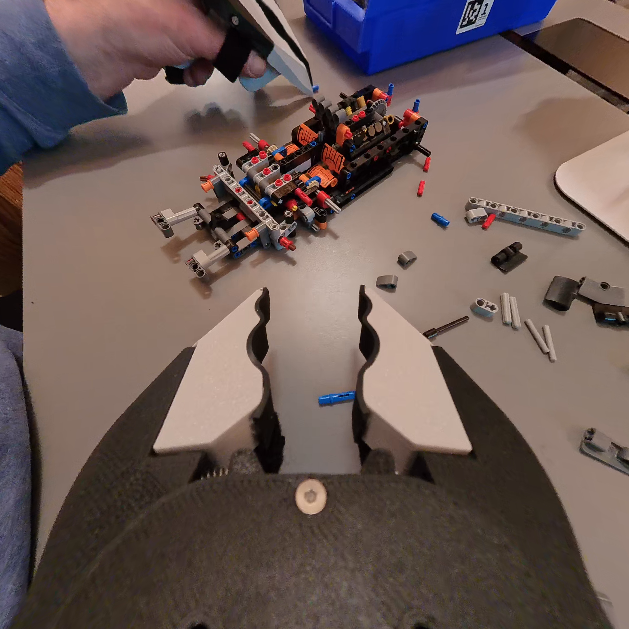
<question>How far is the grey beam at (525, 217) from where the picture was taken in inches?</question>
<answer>8.3 inches</answer>
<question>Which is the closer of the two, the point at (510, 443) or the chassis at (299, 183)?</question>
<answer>the point at (510, 443)</answer>
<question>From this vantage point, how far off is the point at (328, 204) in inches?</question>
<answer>8.2 inches</answer>
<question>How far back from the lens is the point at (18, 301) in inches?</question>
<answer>11.5 inches</answer>
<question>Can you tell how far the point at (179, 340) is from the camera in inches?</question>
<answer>7.5 inches</answer>
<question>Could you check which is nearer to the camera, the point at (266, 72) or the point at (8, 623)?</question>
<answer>the point at (8, 623)</answer>
